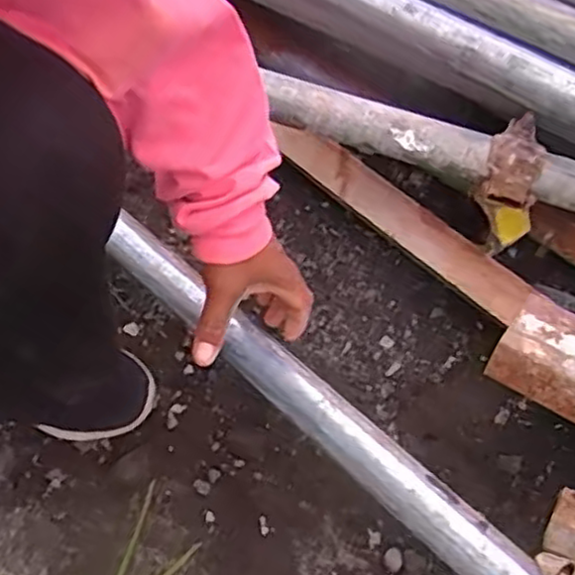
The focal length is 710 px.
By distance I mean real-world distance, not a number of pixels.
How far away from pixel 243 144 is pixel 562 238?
0.399 meters

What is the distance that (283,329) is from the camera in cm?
65.4

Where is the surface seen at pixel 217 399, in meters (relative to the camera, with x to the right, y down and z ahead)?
(-0.076, 0.122, 0.784)

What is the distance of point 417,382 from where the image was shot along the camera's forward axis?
0.760m

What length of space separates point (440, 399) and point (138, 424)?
32.5 centimetres

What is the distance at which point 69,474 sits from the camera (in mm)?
761

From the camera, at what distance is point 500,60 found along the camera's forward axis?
25.65 inches

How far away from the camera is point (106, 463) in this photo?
0.765m

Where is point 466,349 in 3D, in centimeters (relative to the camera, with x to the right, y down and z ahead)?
(20.0, 6.9, 77.2)

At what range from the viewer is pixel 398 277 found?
826mm

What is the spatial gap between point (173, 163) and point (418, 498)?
32.3 centimetres

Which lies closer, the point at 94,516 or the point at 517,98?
the point at 517,98

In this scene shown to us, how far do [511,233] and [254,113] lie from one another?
359 millimetres

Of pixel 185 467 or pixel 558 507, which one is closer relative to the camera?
pixel 558 507

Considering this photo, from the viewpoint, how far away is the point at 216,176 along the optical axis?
50.1 centimetres

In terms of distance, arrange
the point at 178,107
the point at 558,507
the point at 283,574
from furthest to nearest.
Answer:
the point at 283,574 → the point at 558,507 → the point at 178,107

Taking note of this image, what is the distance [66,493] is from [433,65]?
22.83 inches

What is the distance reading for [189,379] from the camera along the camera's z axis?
79.7 centimetres

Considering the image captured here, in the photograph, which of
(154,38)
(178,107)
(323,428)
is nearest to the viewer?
(154,38)

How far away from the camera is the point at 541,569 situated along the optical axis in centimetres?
53.4

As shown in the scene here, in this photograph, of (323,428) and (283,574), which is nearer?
(323,428)

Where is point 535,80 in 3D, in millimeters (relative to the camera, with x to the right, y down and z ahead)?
(230, -192, 638)

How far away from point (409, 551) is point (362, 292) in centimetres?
29.2
